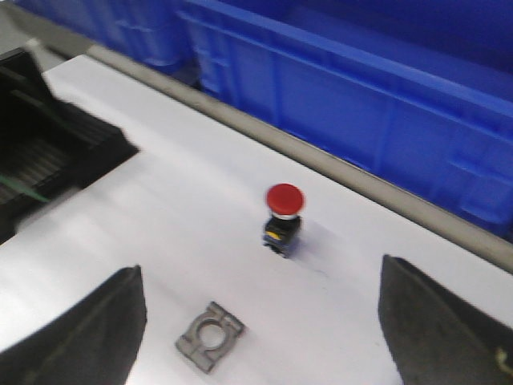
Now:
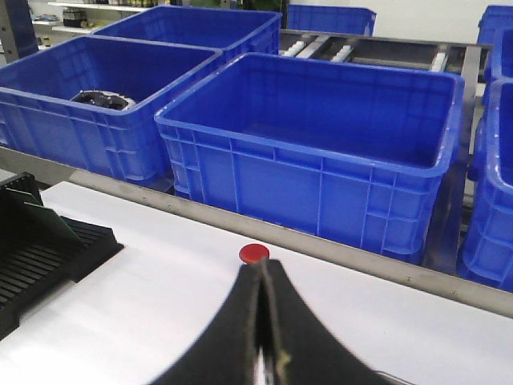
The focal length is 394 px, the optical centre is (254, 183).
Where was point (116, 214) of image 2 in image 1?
[136, 106]
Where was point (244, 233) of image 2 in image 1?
[280, 150]
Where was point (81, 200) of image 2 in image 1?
[98, 83]
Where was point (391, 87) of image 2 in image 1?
out of view
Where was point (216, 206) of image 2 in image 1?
[250, 113]
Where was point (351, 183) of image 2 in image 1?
[434, 117]
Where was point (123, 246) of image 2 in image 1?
[137, 150]
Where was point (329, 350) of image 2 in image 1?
on the gripper
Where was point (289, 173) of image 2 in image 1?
[347, 89]
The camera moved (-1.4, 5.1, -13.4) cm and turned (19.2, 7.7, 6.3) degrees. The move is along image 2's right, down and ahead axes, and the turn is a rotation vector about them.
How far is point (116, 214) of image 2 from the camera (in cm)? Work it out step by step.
In image 1: (136, 106)
Lens distortion: small
With the camera's turn undone = (136, 106) rotated by (-19.2, -7.7, -6.3) degrees = (75, 256)
Parallax in y = 256 - 214 = 42 px
Pixels from centre = 256 - 183 = 73 px
Depth = (focal length * move down - pixels from centre * move ahead) / parallax = (394 * 5.1 - 73 * (-13.4)) / 42 = (2009.4 - (-978.2)) / 42 = 2987.6 / 42 = 71.1 cm
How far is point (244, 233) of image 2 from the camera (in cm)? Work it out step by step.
In image 1: (280, 150)
Lens distortion: small
With the camera's turn undone = (280, 150) rotated by (-19.2, -7.7, -6.3) degrees = (230, 284)
Parallax in y = 284 - 233 = 51 px
Pixels from centre = 284 - 183 = 101 px
Depth = (focal length * move down - pixels from centre * move ahead) / parallax = (394 * 5.1 - 101 * (-13.4)) / 51 = (2009.4 - (-1353.4)) / 51 = 3362.8 / 51 = 65.9 cm
